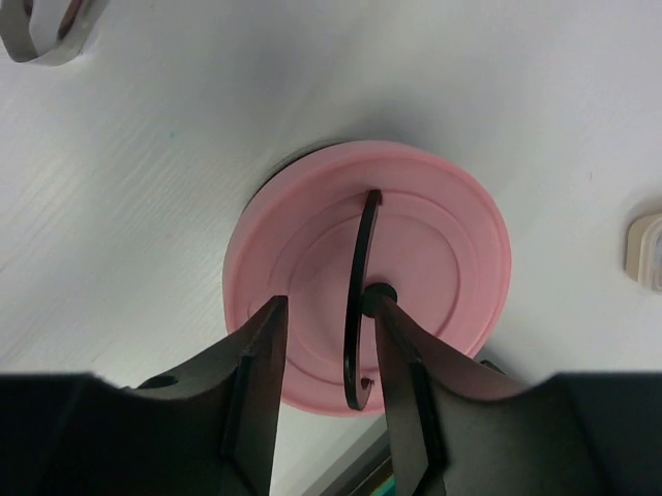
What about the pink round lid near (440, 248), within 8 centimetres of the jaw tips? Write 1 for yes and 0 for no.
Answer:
1
